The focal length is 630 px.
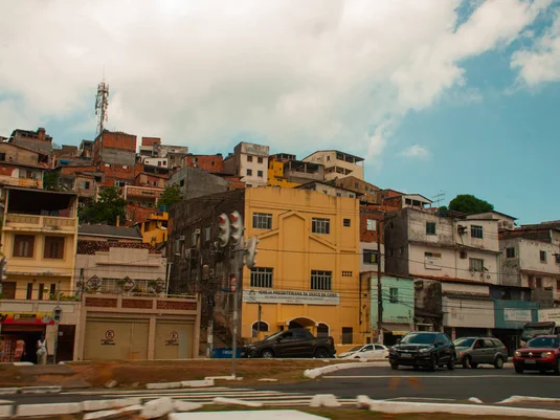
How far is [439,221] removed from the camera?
2392 inches

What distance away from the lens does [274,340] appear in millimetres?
32912

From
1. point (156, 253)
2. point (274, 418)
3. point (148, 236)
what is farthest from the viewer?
point (148, 236)

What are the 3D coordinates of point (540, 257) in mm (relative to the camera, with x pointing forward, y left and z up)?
(66350, -27483, -4969)

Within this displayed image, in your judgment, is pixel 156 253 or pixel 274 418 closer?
pixel 274 418

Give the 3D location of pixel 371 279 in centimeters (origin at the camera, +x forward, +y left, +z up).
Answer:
(5210, -752, -570)

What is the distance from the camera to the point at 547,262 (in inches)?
2624

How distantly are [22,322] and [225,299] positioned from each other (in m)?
15.3

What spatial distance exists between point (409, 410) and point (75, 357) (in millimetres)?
35456

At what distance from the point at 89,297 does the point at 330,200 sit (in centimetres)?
2112

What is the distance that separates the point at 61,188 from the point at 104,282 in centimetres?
3073

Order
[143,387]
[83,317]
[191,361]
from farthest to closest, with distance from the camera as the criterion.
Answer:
[83,317]
[191,361]
[143,387]

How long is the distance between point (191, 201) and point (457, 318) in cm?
2668

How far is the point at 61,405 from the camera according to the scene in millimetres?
10209

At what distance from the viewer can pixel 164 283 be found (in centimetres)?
5018

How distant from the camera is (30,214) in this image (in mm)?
49527

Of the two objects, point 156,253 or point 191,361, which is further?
point 156,253

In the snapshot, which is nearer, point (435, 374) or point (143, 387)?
point (143, 387)

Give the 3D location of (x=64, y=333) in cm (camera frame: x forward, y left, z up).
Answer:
(4231, 1436, -823)

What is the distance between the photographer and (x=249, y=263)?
1934 cm

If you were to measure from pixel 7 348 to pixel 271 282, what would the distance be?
19.2 meters

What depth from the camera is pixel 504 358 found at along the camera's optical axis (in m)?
28.9

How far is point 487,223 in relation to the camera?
6309cm
